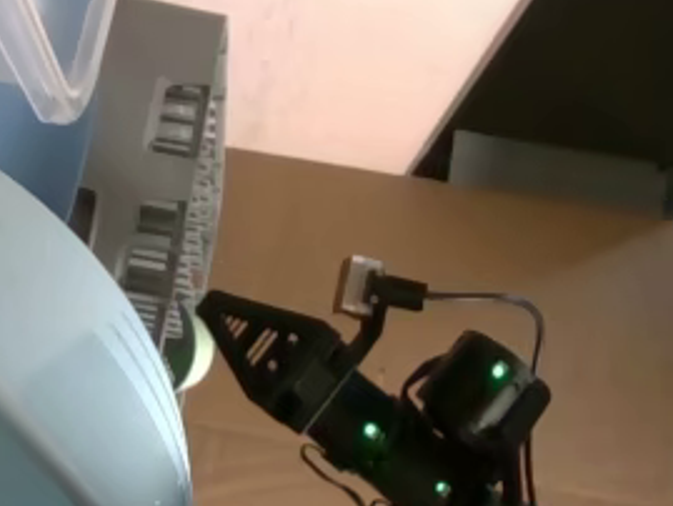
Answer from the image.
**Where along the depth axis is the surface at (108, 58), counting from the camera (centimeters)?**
approximately 61.3 cm

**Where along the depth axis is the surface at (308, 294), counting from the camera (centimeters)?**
approximately 118.5 cm

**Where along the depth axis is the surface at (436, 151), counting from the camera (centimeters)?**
approximately 122.1 cm

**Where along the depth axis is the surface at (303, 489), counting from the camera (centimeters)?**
approximately 111.5 cm

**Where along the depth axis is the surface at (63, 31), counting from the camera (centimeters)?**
approximately 18.8 cm

